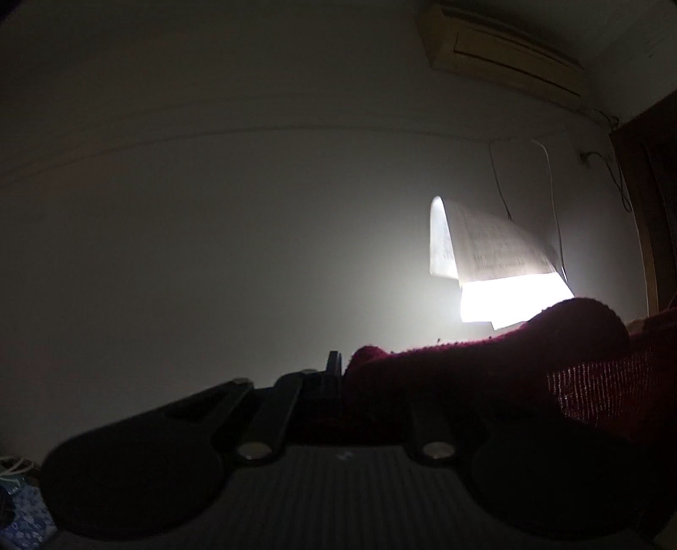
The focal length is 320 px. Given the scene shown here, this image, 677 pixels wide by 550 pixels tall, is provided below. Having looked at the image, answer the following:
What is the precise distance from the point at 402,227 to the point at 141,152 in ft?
2.423

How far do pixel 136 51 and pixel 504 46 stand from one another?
129.9 centimetres

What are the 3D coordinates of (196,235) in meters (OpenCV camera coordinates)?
(-0.355, -0.111, 0.691)

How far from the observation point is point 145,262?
2.191 ft

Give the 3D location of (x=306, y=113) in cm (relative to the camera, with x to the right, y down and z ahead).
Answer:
(-10.5, -45.0, 75.7)

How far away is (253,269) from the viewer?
0.706m

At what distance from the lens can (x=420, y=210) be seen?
0.774 meters

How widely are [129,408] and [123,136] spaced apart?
0.751m

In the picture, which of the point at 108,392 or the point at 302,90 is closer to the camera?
the point at 108,392

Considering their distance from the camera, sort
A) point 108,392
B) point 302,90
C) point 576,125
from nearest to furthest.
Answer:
1. point 108,392
2. point 302,90
3. point 576,125

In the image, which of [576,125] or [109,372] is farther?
[576,125]

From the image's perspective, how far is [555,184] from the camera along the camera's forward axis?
0.864 m

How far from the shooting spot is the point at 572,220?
854 millimetres

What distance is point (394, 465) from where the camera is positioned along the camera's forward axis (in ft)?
0.192

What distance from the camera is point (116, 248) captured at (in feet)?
2.155

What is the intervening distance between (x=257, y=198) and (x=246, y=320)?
0.289 m

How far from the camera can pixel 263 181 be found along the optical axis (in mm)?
724

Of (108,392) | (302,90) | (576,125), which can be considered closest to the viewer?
(108,392)

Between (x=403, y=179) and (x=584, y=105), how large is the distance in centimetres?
102.9

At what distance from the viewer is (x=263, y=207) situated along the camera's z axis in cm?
71.9

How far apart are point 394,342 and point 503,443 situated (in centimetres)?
69.0

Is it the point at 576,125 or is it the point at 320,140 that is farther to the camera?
the point at 576,125

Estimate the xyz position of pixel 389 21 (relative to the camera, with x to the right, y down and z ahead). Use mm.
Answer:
(162, -966, 866)
